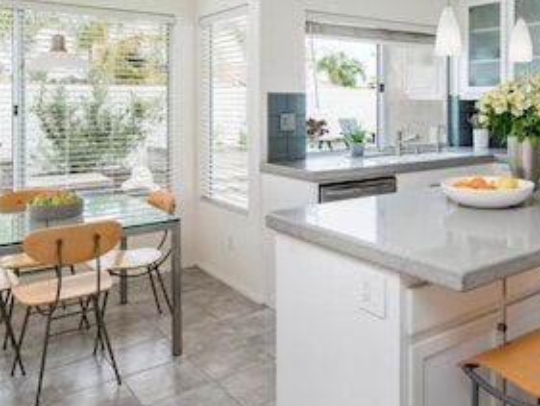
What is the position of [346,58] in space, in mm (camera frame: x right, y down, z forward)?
(639, -1188, 4387)

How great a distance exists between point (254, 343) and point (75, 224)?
118cm

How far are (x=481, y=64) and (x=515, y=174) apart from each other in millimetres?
2434

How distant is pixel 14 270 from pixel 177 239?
99 centimetres

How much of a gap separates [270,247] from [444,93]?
2.24 m

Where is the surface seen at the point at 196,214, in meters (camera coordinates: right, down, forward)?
(-0.56, 0.07, 4.84)

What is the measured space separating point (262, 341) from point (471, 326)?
184 cm

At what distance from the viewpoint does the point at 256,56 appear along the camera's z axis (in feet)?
12.4

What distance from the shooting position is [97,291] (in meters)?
3.02

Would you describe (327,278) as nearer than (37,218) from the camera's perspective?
Yes

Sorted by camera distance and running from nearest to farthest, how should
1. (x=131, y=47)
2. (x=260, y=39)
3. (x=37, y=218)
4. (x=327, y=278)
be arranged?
(x=327, y=278), (x=37, y=218), (x=260, y=39), (x=131, y=47)

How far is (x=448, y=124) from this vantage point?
483 centimetres

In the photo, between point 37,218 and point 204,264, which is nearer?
point 37,218

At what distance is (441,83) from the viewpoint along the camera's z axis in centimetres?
476

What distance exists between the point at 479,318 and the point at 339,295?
46cm

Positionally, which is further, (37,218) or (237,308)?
(237,308)

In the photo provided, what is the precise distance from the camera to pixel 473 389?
62.8 inches

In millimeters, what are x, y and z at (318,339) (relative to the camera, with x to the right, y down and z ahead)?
(183, 464, 1984)

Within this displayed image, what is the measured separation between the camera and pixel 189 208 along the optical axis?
483 centimetres

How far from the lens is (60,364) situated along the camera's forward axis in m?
3.34

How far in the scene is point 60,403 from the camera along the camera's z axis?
2.93 meters

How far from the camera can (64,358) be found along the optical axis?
3.41 meters

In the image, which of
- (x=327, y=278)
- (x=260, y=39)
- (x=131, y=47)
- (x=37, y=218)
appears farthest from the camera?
(x=131, y=47)
